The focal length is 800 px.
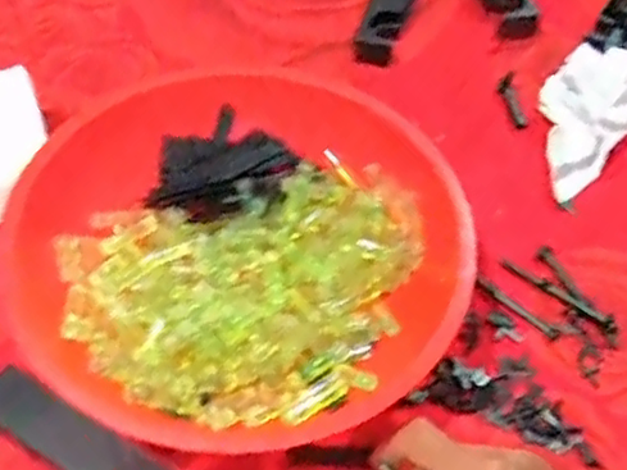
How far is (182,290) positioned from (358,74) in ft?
0.829

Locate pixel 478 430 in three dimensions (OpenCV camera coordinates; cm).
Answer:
(9.3, 11.1, 45.3)

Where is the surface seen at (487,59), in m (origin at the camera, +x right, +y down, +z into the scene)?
(0.139, -0.140, 0.638)

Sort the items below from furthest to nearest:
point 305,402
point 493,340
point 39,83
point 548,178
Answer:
point 39,83
point 548,178
point 493,340
point 305,402

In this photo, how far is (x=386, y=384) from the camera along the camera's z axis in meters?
0.402

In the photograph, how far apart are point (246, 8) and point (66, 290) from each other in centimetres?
33.5

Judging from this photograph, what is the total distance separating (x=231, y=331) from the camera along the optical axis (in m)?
0.435

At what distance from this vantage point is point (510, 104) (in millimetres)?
606

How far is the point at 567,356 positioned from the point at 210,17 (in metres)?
0.403

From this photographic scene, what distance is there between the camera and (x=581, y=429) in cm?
45.2

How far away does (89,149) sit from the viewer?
1.577 feet

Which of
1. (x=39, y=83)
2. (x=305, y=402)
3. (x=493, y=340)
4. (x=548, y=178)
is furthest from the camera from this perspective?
(x=39, y=83)

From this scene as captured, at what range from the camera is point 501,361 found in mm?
477

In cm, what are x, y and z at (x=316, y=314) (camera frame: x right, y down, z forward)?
(0.1, 4.5, 45.8)

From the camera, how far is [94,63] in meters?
0.631

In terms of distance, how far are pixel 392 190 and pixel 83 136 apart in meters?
0.189

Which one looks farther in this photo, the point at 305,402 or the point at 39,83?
the point at 39,83

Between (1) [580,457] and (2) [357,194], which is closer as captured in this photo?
(1) [580,457]

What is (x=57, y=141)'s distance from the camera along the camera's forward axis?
46.5 cm

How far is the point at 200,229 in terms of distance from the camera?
50.3 cm

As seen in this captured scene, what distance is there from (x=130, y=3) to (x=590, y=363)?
451 millimetres

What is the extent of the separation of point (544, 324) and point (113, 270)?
10.28 inches
